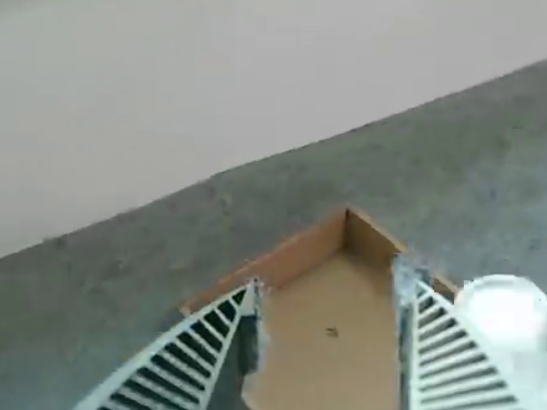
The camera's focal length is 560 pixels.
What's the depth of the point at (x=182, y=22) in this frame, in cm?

43.7 centimetres

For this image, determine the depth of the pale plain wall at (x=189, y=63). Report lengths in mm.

460 millimetres

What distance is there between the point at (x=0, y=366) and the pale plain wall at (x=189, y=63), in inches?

10.8 inches

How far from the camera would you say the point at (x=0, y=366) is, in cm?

42.0 centimetres

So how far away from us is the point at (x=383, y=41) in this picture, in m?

0.522 metres

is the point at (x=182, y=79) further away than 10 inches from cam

yes

